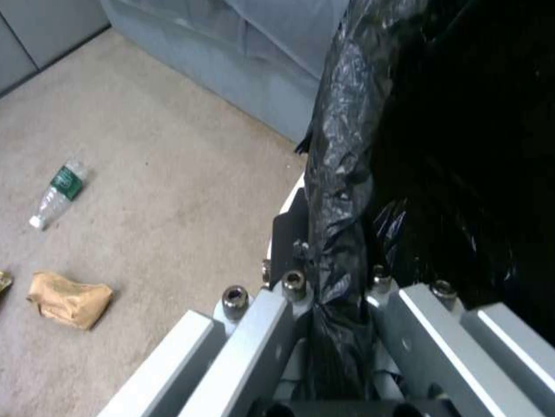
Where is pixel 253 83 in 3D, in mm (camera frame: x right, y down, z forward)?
(-59, -238, 737)

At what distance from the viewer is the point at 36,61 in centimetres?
135.8

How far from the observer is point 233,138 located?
81.3cm

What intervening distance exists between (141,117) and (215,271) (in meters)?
0.610

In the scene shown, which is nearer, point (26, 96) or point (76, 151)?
point (76, 151)

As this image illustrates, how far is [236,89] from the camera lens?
0.820 metres

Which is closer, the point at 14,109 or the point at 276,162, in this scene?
the point at 276,162

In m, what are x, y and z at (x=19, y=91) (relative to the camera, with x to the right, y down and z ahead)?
(-1.174, -0.401, 1.311)

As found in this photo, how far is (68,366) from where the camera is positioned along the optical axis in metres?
0.557

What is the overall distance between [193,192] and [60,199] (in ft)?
1.281

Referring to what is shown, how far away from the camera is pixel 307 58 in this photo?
53.1cm

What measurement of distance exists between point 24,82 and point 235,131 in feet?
3.995

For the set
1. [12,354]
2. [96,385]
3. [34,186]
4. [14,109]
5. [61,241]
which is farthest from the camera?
[14,109]

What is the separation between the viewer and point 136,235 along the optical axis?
70.0 cm

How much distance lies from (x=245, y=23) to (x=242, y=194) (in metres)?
0.281

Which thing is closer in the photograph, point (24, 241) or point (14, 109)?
point (24, 241)

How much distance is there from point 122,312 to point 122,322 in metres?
0.017

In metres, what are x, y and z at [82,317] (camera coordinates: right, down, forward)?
(-0.389, 0.163, 0.571)

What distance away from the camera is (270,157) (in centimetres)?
73.6

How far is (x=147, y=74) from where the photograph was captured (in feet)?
3.750

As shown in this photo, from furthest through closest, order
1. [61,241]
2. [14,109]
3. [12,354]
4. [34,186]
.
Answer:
[14,109] → [34,186] → [61,241] → [12,354]

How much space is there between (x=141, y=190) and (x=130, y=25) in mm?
758

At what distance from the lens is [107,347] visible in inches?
21.99
